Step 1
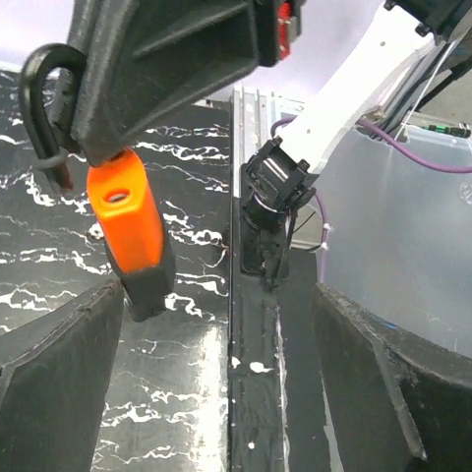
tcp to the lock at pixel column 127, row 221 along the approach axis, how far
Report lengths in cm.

Moving straight along its axis, the tool tip reaches the level of the lock at pixel column 127, row 221 after 0.7 cm.

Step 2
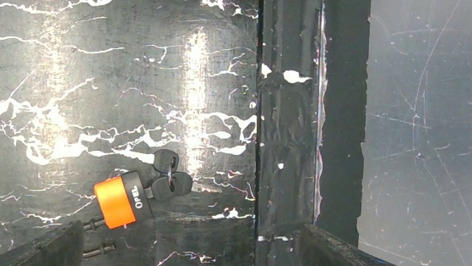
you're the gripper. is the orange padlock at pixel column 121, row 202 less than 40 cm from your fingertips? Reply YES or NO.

YES

